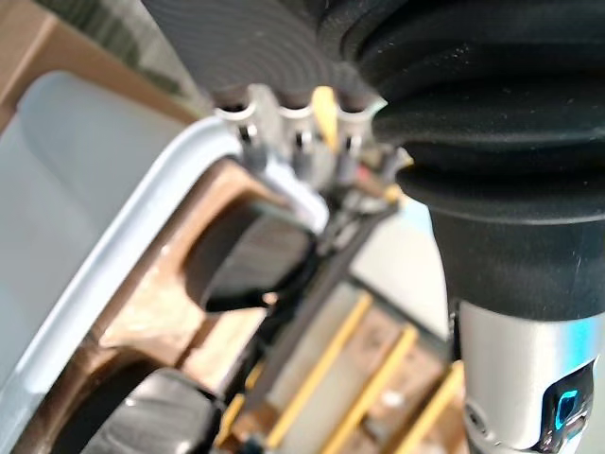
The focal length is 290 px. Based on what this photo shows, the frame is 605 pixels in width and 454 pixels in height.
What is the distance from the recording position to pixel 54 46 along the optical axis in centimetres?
34.0

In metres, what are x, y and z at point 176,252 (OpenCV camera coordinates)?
(-0.124, 0.015, 0.263)

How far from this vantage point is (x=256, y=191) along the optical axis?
0.30 metres

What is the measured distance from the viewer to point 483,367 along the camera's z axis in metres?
0.10

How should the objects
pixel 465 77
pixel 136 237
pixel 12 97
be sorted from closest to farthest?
pixel 465 77
pixel 136 237
pixel 12 97

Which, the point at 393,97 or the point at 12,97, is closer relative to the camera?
the point at 393,97

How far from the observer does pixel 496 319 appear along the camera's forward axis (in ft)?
0.27

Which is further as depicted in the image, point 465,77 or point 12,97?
point 12,97

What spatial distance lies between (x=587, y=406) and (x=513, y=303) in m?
0.05

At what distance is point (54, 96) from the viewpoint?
1.032 feet

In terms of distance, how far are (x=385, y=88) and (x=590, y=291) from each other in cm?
6.9

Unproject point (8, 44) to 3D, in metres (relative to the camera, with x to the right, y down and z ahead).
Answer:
(-0.361, -0.227, 0.330)

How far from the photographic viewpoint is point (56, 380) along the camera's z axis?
26.2 cm

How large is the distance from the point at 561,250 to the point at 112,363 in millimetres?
352

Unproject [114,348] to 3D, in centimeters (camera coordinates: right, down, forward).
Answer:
(-18.9, 10.8, 27.5)

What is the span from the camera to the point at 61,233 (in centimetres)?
26.6

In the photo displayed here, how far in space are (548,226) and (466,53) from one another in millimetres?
40

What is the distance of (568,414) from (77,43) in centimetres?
54.4

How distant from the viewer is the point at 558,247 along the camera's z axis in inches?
2.51

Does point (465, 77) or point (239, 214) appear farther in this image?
point (239, 214)

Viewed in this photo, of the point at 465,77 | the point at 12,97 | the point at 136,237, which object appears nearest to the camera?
the point at 465,77

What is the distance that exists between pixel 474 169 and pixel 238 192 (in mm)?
243

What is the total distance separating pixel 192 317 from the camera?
34.5 centimetres
